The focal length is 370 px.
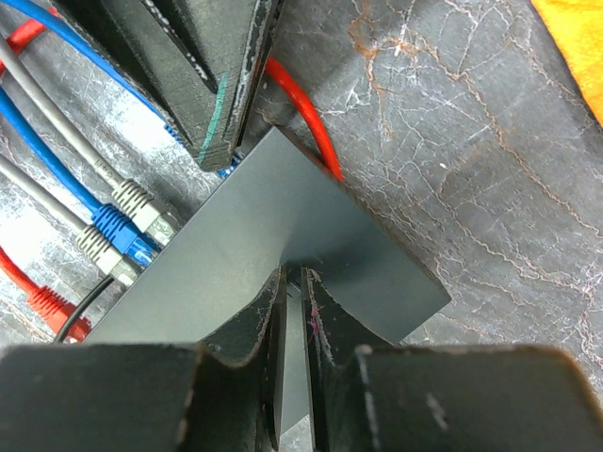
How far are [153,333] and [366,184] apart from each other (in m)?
0.120

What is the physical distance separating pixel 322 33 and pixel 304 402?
167 mm

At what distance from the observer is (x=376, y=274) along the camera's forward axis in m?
0.149

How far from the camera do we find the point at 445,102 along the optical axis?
0.157 m

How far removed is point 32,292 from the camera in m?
0.182

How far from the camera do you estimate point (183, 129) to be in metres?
0.134

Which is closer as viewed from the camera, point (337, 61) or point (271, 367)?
point (271, 367)

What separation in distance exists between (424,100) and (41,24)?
171 mm

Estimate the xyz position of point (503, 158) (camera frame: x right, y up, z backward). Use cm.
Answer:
(9.0, 3.0, -16.2)

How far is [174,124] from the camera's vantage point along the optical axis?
0.133 meters

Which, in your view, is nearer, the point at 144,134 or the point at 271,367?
the point at 271,367

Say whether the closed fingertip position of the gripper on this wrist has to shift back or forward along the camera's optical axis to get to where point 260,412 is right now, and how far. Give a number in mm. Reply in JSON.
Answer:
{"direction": "back", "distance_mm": 80}

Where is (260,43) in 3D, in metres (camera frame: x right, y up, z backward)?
(-0.011, 0.053, -0.106)

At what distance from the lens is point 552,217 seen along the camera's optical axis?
167 mm

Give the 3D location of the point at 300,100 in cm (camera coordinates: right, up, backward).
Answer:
(0.0, 5.4, -15.6)

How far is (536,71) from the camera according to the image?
0.493 feet

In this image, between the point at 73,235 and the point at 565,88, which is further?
the point at 73,235

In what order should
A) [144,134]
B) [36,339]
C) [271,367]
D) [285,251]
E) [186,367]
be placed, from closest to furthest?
1. [186,367]
2. [271,367]
3. [285,251]
4. [144,134]
5. [36,339]

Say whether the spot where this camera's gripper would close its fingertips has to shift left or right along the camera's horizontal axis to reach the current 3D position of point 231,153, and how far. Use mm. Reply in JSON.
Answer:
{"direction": "left", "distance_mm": 24}

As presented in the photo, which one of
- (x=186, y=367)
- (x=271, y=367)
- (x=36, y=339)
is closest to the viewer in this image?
(x=186, y=367)

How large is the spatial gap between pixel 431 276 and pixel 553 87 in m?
0.093

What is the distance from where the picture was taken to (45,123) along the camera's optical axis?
17.6 centimetres

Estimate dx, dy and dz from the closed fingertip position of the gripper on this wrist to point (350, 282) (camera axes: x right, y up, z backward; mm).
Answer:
(23, -2, -1)

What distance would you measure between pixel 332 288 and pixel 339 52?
0.100 meters

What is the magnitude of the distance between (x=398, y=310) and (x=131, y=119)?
5.84 inches

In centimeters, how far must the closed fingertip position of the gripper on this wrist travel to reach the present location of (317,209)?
2.9

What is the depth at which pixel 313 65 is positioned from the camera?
0.158 metres
